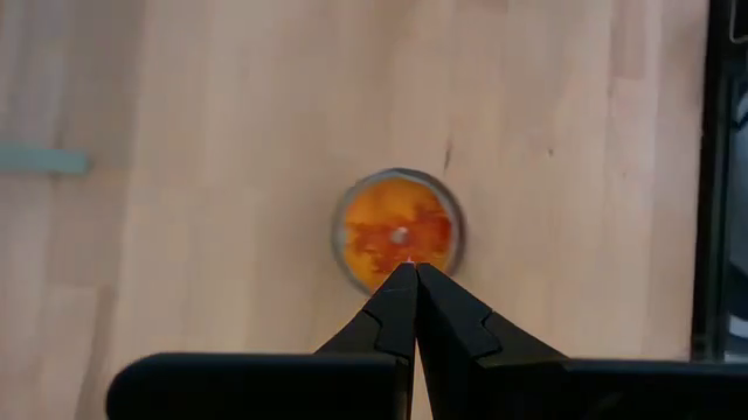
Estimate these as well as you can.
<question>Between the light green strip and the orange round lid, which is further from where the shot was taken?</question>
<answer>the light green strip</answer>
